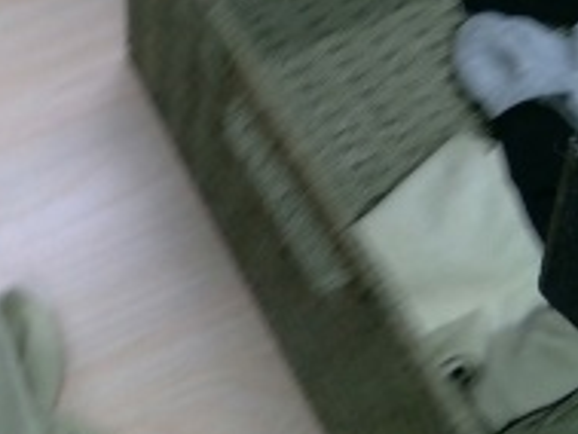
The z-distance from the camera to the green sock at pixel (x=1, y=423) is 269 millimetres.
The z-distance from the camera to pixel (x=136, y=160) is 324 millimetres.
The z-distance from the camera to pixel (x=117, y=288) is 301 millimetres.
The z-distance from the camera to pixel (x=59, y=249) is 300 millimetres.
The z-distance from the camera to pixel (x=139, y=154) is 326 millimetres.
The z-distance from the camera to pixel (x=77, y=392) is 282 millimetres.
